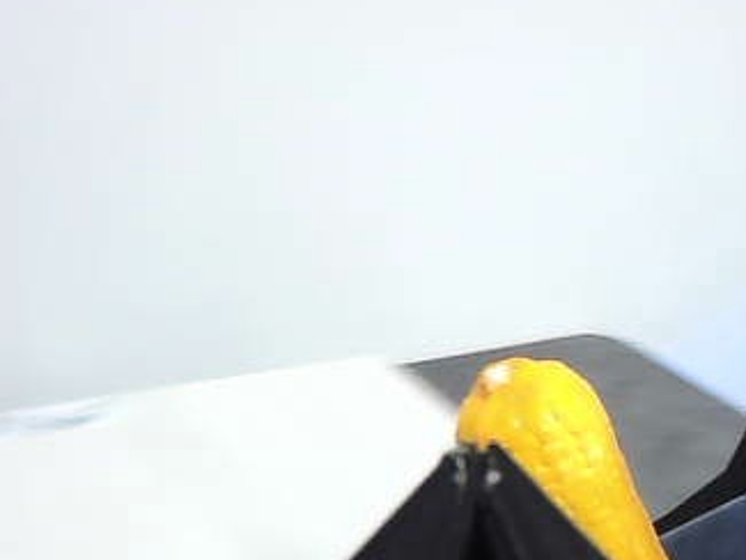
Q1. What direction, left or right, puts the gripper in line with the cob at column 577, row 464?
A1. For the cob at column 577, row 464, it's right.

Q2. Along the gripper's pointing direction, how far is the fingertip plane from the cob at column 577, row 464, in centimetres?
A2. 3.1 cm in the pointing direction.

